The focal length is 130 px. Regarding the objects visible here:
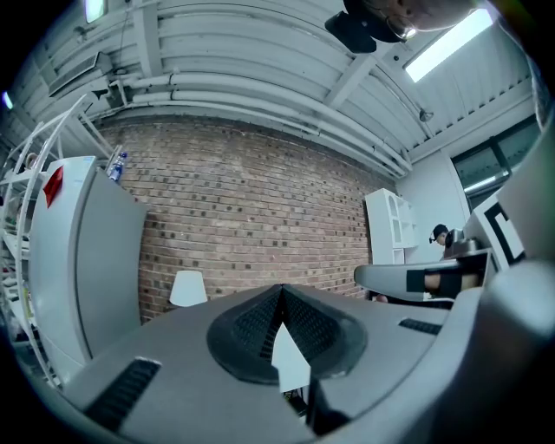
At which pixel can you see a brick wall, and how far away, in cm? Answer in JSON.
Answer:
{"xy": [261, 207], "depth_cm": 102.8}

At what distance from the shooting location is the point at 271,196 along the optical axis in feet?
3.552

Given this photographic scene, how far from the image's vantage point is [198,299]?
1.911 ft

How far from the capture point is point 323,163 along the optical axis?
1411mm

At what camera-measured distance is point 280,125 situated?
4.319 feet

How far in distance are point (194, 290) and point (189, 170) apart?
87.4cm

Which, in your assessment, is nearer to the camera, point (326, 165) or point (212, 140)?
point (212, 140)

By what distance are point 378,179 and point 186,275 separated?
2661mm

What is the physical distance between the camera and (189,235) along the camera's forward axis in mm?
801

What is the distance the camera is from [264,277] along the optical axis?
915 mm

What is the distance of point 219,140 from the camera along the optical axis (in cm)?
103.4

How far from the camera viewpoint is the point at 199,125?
0.991 meters

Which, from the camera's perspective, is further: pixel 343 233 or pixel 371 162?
pixel 371 162

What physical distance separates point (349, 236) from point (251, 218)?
3.323ft

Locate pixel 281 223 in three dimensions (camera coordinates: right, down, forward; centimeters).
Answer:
(0.3, 2.0, 105.7)

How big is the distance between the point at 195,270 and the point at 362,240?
1.623 metres

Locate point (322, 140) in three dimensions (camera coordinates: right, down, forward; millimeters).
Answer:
(522, -1031, 1490)

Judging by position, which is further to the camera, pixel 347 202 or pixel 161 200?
pixel 347 202
